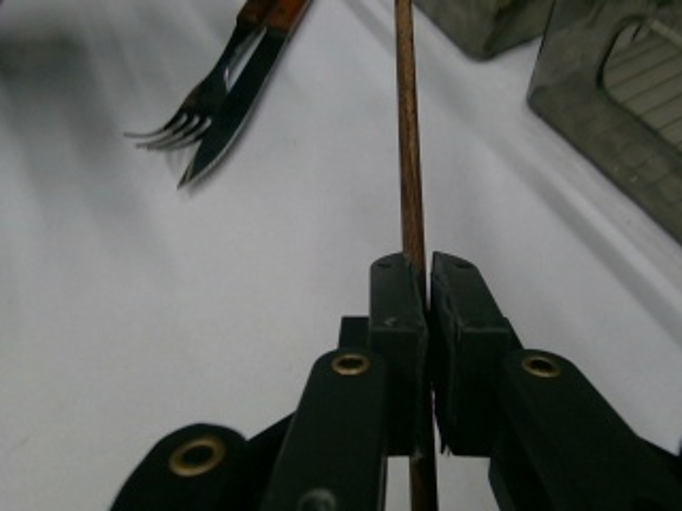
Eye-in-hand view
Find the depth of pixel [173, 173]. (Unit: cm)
21 cm
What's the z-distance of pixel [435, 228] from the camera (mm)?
181 mm
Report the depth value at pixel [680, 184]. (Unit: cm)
15 cm
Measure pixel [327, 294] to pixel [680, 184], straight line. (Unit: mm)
130 mm
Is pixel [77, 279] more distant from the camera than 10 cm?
yes
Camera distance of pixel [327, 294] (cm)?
17 cm
